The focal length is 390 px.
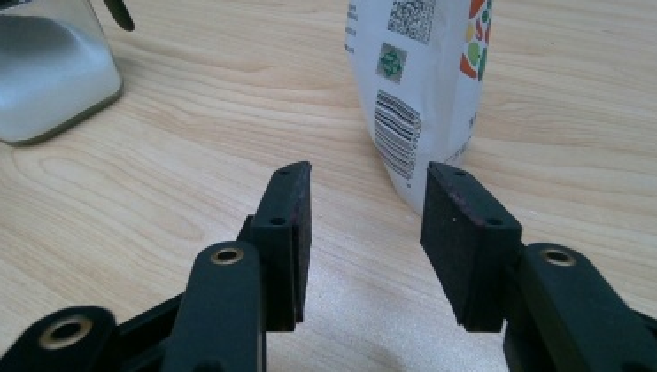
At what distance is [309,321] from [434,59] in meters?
0.100

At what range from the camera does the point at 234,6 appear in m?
0.328

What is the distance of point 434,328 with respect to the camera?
0.131 m

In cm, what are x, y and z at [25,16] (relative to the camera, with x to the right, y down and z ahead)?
(-13.3, -7.4, 17.0)

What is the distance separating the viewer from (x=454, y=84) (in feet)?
0.409

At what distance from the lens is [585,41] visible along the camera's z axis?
277 mm

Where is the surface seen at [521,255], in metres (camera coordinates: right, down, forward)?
(0.036, 0.013, 0.070)

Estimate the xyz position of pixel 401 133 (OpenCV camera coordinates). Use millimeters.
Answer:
(29, -21, 151)

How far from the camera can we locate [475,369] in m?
0.121

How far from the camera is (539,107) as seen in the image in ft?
0.725

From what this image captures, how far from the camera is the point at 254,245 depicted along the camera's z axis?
2.89 inches

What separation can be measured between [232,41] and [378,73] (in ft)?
0.557

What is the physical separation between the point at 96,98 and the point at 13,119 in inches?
1.51

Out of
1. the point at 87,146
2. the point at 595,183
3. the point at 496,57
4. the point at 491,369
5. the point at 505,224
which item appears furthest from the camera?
the point at 496,57

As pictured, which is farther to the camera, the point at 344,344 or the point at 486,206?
the point at 344,344

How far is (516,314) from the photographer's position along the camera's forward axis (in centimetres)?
7.0

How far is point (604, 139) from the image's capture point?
0.656 ft

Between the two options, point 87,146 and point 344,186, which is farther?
point 87,146

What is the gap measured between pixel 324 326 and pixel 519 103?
17.6 centimetres

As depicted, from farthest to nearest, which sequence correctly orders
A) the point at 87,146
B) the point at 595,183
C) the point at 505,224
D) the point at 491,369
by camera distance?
the point at 87,146 → the point at 595,183 → the point at 491,369 → the point at 505,224

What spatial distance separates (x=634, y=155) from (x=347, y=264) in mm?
161

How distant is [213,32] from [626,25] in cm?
32.3

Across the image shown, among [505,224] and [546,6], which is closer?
[505,224]
